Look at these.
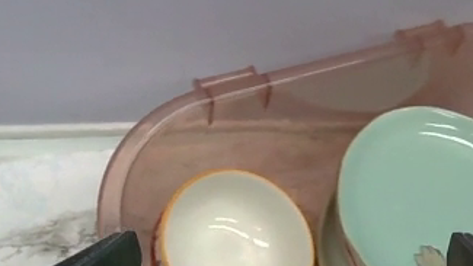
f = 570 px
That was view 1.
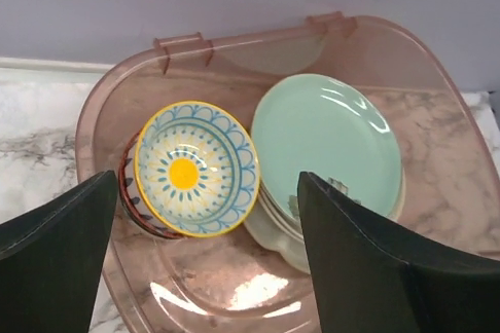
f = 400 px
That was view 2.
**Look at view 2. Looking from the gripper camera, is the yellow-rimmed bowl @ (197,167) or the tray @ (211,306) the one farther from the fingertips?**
tray

